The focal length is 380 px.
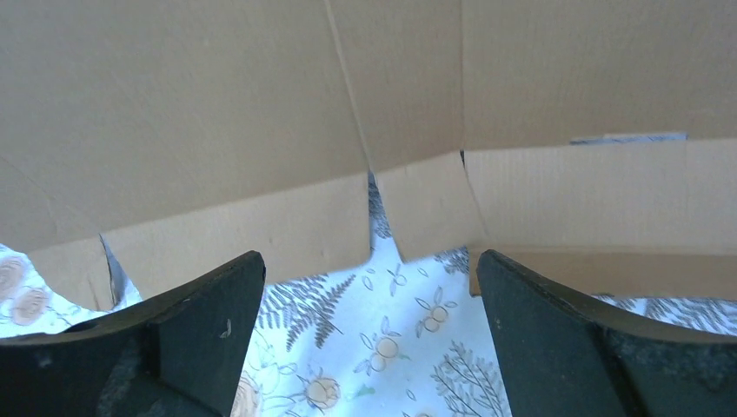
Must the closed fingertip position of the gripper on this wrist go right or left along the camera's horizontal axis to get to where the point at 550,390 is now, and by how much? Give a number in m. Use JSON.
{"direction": "right", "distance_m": 0.043}

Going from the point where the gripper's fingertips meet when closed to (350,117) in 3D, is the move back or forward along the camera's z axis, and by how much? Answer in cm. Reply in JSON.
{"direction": "forward", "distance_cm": 5.8}

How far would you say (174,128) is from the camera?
0.646ft

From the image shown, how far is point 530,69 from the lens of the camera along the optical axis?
7.41 inches

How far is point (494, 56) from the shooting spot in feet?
0.60

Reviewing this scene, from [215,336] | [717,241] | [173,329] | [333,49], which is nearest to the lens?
[173,329]

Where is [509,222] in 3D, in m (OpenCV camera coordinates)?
(0.089, 0.006, 0.244)

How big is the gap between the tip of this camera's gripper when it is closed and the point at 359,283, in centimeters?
9.5

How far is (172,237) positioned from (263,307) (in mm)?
78

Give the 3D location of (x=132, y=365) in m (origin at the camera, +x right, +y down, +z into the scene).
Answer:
(-0.045, 0.028, 0.069)

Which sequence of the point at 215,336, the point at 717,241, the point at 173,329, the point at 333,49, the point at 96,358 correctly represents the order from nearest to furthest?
1. the point at 96,358
2. the point at 173,329
3. the point at 215,336
4. the point at 333,49
5. the point at 717,241

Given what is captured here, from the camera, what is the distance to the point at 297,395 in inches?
8.43

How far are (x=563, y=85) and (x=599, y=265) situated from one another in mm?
109

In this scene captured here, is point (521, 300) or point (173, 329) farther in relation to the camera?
point (521, 300)

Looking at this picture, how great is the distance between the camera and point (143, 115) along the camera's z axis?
18.8cm

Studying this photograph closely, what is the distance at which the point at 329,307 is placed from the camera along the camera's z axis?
0.24m

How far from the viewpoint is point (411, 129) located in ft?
0.71

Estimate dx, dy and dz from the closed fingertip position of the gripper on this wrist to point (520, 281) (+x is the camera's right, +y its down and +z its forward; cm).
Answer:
(4.3, 0.1, -4.2)

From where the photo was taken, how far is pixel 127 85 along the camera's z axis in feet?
0.57

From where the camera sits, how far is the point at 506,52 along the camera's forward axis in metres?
0.18

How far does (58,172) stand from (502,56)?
24.6 centimetres

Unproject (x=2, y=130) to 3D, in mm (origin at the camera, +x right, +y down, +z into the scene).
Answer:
(-182, -40, 183)

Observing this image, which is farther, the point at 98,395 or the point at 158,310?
the point at 158,310

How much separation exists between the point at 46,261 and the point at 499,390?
1.018 ft

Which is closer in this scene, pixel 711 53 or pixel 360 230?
pixel 711 53

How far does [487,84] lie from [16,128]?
23.7 centimetres

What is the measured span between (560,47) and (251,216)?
202 mm
